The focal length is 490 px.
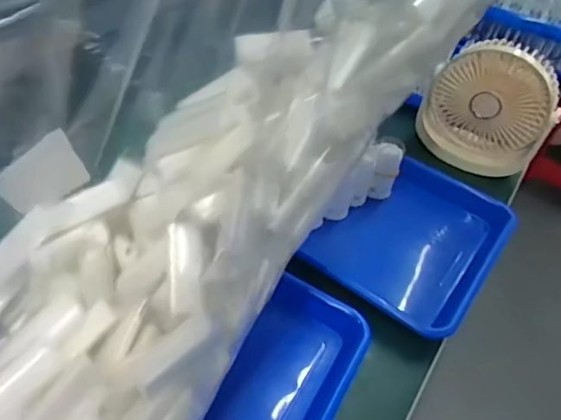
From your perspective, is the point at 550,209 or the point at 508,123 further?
the point at 550,209

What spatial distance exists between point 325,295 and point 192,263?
0.755ft

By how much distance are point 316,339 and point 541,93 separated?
0.415m

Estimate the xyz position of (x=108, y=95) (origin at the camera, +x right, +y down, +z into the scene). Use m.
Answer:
(-0.104, -0.069, 0.292)

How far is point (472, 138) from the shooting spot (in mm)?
720

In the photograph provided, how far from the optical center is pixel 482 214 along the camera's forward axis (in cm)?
64.8

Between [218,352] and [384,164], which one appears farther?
[384,164]

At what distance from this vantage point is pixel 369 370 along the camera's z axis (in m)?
0.469

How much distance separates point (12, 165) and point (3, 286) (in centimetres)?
8.2

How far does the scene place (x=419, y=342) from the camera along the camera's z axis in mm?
484

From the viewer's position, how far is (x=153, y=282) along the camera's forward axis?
299mm

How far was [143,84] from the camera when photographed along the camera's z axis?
0.311 metres

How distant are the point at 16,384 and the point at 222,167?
0.560 feet

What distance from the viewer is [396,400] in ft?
1.487

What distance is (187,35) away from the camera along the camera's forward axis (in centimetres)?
31.3

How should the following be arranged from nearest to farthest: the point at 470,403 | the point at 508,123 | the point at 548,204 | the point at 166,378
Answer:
1. the point at 166,378
2. the point at 508,123
3. the point at 470,403
4. the point at 548,204

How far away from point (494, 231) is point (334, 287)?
25.3cm

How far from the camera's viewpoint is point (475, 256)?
0.649m

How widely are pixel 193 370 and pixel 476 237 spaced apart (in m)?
0.483

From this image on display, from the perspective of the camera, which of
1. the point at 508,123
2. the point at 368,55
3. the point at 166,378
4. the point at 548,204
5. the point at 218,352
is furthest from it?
the point at 548,204

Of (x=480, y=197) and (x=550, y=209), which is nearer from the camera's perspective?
(x=480, y=197)

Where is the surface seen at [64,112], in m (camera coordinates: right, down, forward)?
(-0.120, -0.054, 0.264)

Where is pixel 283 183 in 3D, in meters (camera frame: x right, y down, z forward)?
(0.001, -0.016, 0.304)
